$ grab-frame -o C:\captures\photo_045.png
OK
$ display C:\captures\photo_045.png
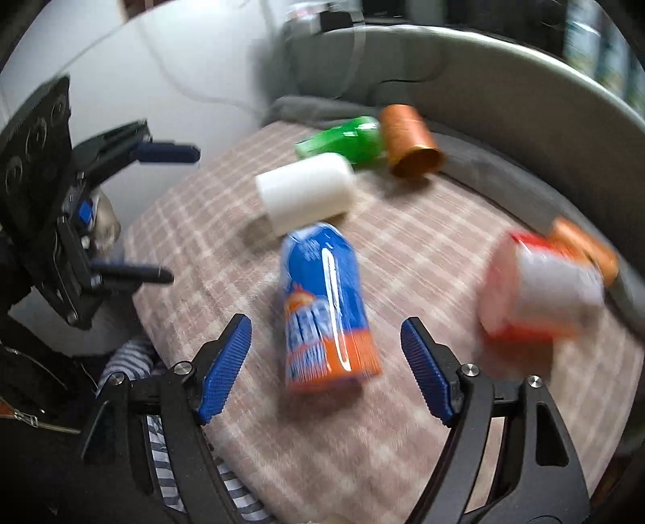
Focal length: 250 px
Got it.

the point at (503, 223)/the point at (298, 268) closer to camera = The point at (298, 268).
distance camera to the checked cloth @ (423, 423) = 14.5 centimetres.
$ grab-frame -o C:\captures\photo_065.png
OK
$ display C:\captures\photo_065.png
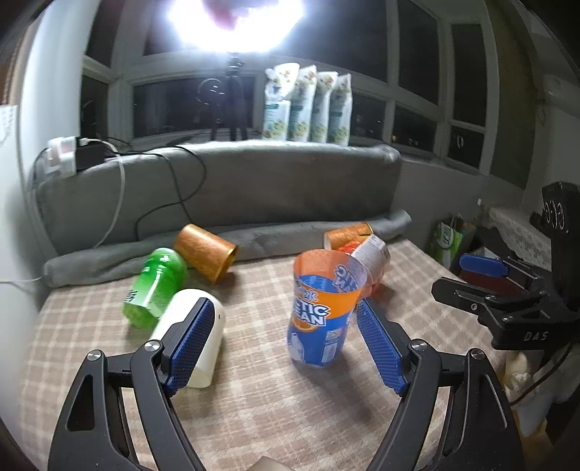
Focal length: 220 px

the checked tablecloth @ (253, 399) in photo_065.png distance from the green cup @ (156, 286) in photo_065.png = 18.3 centimetres.
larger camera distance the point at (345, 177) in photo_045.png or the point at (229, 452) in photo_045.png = The point at (345, 177) in photo_045.png.
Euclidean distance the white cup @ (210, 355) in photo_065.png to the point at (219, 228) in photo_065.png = 26.0 centimetres.
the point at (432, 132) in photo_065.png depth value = 142.9 centimetres.
